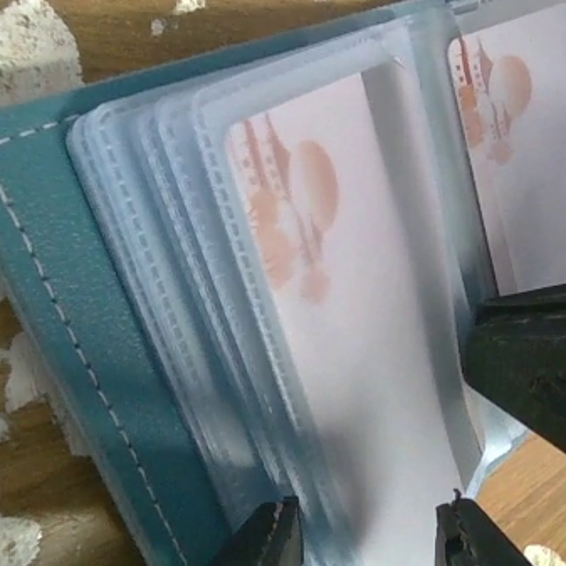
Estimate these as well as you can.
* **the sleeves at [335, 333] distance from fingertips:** 3.1 centimeters.
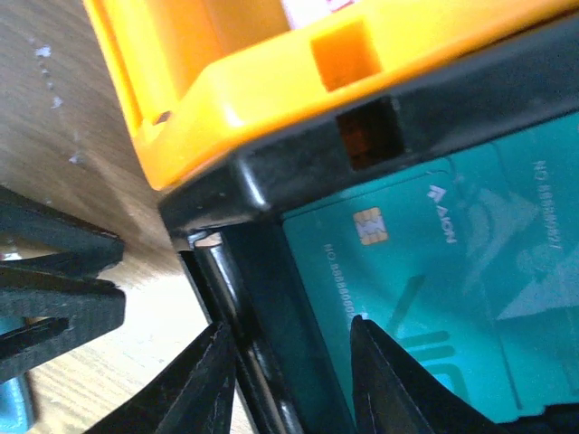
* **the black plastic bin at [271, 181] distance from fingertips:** 6.4 centimeters.
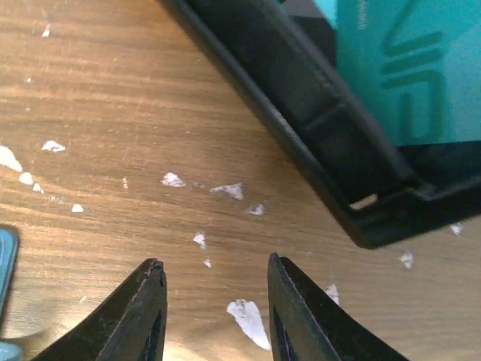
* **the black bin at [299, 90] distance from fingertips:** 6.1 centimeters.
